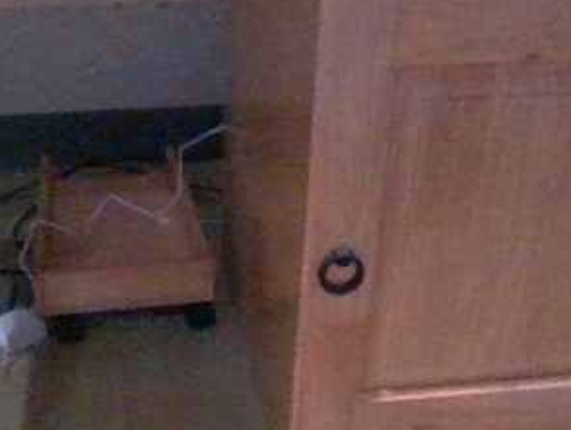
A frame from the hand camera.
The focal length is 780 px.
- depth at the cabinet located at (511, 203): 72 centimetres.
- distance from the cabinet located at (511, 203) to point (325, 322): 20 centimetres.
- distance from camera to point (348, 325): 74 centimetres.
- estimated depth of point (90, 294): 109 centimetres.
